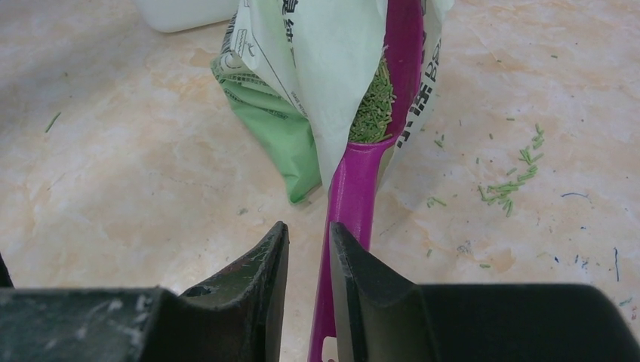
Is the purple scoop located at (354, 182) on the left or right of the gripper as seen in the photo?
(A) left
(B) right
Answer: B
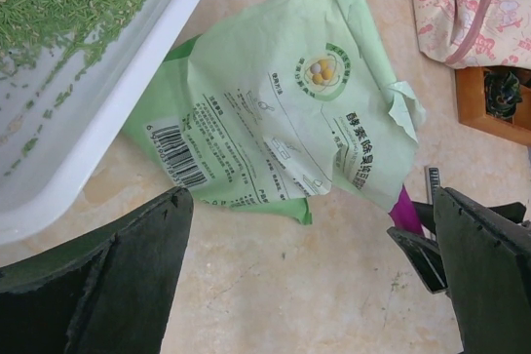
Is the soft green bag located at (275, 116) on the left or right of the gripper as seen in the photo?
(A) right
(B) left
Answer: B
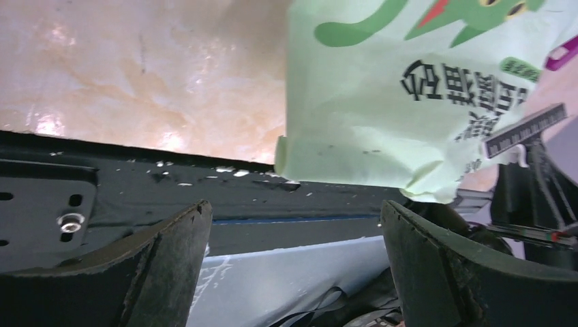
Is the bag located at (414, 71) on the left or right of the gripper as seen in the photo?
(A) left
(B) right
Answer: B
